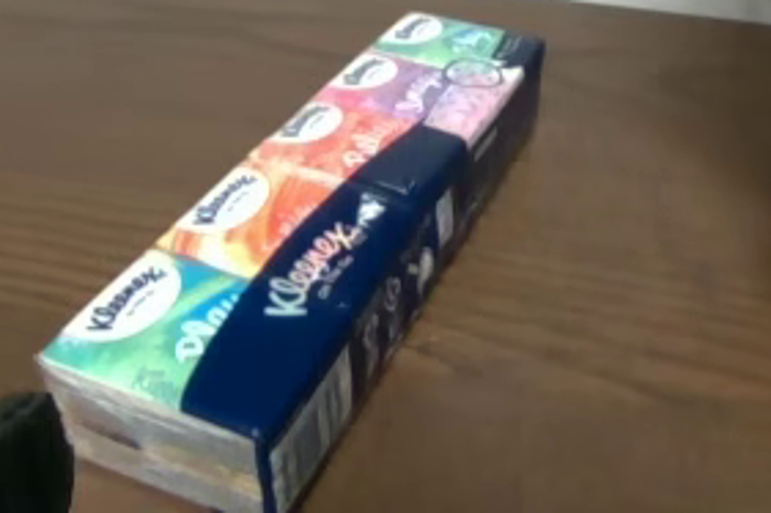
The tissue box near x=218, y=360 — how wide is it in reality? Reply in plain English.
Somewhere near 8.5 centimeters.

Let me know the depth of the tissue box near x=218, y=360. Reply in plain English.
25.2 centimeters or so.

